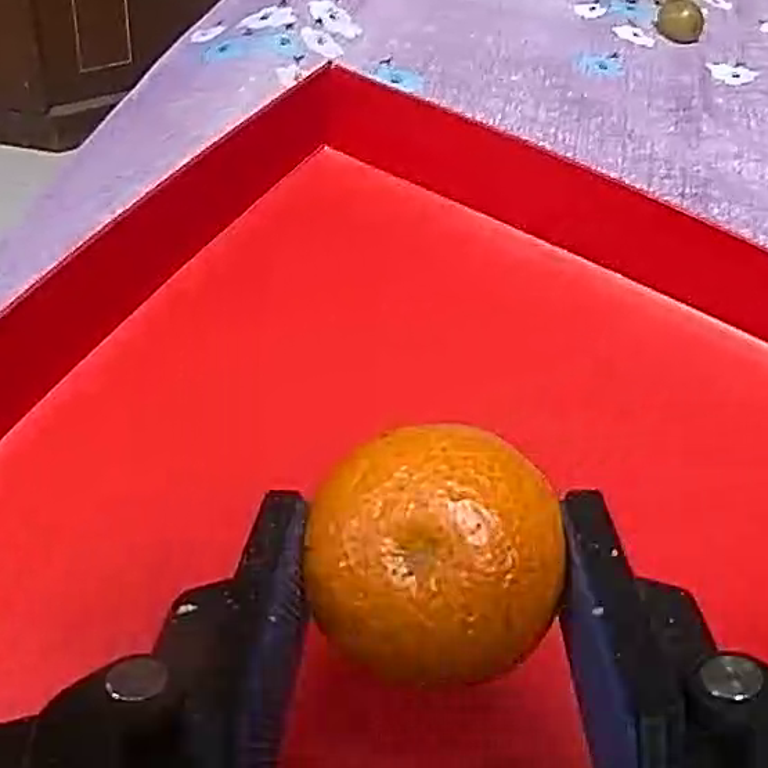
the small orange seen at 433,532 width estimate (cm): 3.3
front-most of the purple floral cloth, the small orange seen at 433,532: small orange
